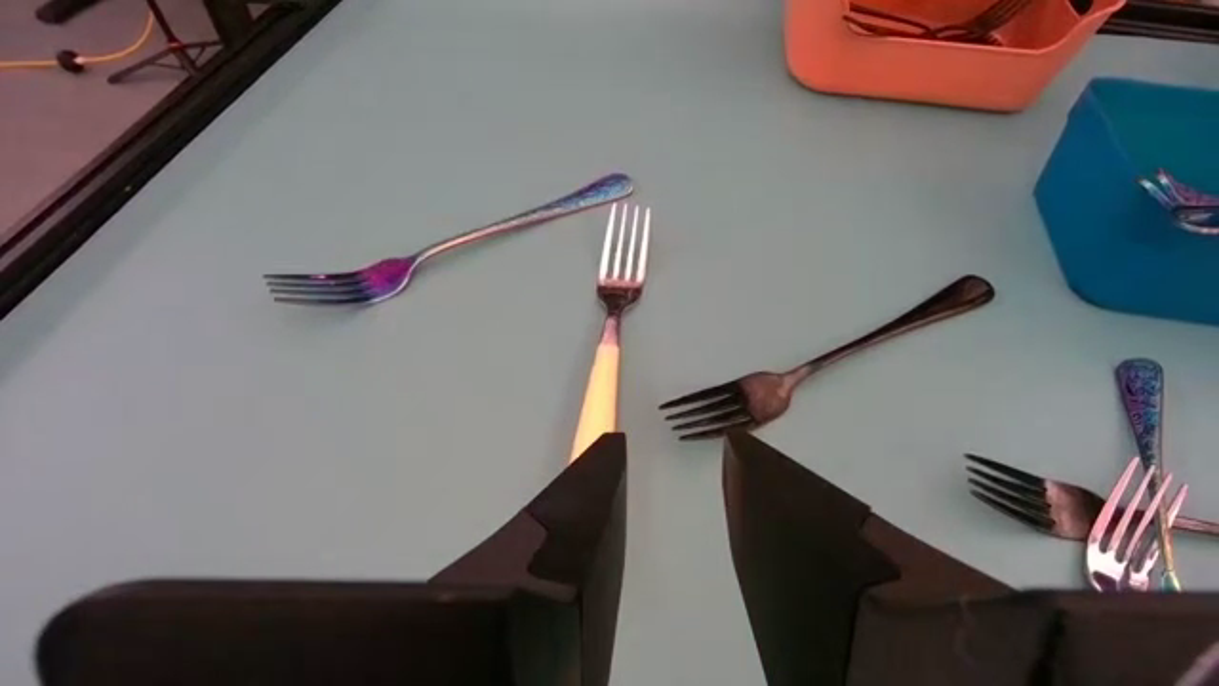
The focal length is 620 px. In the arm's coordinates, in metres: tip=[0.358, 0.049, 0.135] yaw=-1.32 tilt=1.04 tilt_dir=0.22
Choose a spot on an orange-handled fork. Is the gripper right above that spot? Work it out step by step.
Orange-handled fork: pixel (608, 334)
Where the gripper would land: (624, 654)
Error right in the image: about -0.007 m
Error up in the image: about 0.139 m
Image right, in the arm's axes = (cos(yaw), sin(yaw)) = (cos(-1.32), sin(-1.32)) = (0.248, -0.969)
Image up, in the arm's axes = (-sin(yaw), cos(yaw)) = (0.969, 0.248)
Move = error right * image right + error up * image up = -0.007 * (0.248, -0.969) + 0.139 * (0.969, 0.248) = (0.133, 0.041) m
New position = tip + move = (0.358, 0.049) + (0.133, 0.041) = (0.491, 0.090) m
Length of the move = sqrt(0.133^2 + 0.041^2) = 0.139 m
Lined up (within 0.02 m)? 0.139 >= 0.02, so no
